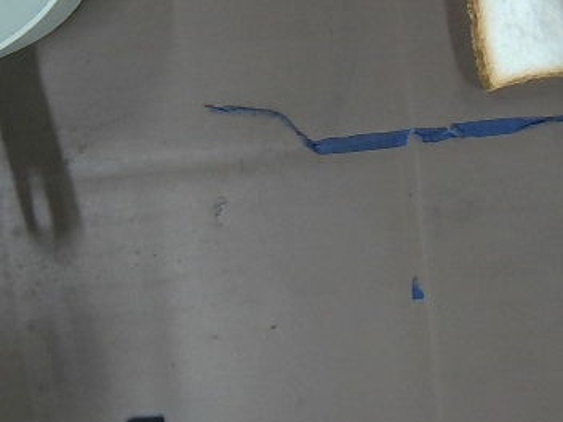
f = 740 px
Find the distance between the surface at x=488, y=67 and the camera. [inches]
I'd estimate 16.6 inches.
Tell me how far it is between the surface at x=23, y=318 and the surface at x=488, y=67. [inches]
About 12.8 inches.
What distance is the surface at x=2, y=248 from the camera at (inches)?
Depth: 18.7 inches.
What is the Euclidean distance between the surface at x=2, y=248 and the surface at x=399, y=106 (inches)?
Around 10.2 inches, point to point.
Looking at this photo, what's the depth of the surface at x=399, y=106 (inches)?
Close to 17.5 inches.
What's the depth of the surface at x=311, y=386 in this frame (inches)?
Around 18.8 inches.
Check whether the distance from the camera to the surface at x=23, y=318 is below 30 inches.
Yes.
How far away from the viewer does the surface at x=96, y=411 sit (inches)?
Approximately 19.3 inches.
